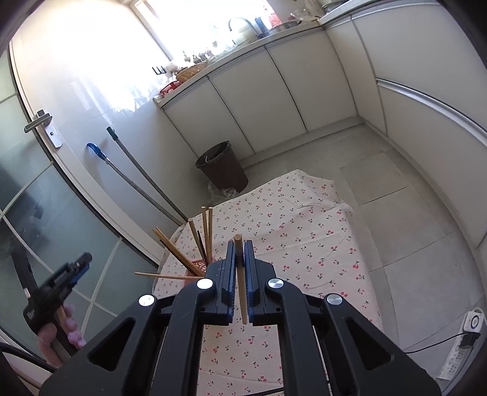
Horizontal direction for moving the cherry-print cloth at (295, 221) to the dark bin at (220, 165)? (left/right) left
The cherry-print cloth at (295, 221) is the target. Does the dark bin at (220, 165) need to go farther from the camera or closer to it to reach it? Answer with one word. closer
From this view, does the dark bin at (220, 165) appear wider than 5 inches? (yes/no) yes
